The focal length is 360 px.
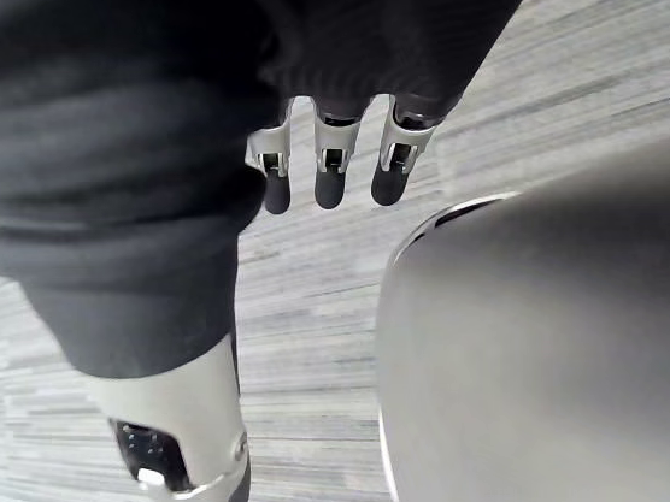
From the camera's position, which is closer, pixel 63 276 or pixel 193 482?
pixel 63 276

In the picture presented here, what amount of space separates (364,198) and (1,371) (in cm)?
135.8

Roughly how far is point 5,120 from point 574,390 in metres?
0.161

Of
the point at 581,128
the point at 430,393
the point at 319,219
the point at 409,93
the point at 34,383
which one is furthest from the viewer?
the point at 34,383

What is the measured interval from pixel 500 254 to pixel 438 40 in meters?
0.110

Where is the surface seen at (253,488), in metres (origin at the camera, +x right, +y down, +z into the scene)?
(-0.159, 0.464, 0.693)

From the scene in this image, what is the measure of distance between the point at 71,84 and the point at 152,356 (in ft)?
0.141

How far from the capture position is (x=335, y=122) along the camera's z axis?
0.134 metres

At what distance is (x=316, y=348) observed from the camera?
671mm

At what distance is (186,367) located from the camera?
0.064 metres

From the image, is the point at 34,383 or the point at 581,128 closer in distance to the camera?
the point at 581,128

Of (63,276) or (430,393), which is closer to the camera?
(63,276)

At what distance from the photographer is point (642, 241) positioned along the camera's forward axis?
13.1 centimetres

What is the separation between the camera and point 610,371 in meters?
0.122

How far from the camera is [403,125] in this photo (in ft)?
0.427

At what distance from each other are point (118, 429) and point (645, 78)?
2.264 feet

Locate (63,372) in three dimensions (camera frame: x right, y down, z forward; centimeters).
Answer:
(-77.6, 34.8, 98.2)

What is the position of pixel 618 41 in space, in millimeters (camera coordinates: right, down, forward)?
(395, -293, 525)

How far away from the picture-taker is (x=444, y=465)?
153mm

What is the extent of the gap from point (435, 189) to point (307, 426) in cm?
47.8

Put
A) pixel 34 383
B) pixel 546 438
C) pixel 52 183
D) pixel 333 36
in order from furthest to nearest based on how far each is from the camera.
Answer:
1. pixel 34 383
2. pixel 546 438
3. pixel 333 36
4. pixel 52 183

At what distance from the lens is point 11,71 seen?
36 mm

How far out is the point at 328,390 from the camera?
652 mm
